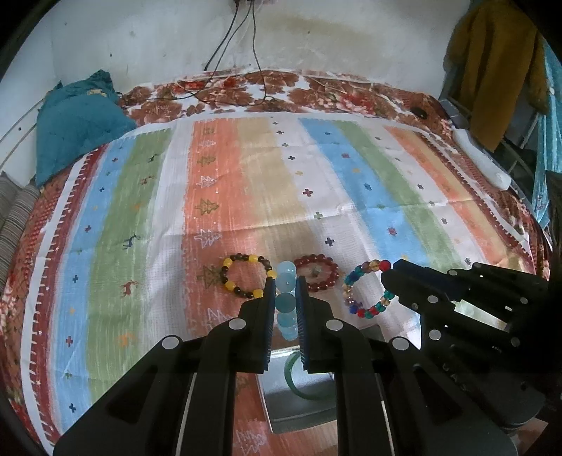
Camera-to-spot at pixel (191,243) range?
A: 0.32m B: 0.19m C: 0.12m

A

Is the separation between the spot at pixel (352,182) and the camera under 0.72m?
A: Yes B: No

A

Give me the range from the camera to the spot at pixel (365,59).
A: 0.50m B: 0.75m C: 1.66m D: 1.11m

B

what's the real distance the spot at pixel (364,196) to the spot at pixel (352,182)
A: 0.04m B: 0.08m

A

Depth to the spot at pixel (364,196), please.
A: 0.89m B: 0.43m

B

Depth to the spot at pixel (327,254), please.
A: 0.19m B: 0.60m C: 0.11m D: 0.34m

D

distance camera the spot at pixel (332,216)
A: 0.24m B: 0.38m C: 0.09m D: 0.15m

B

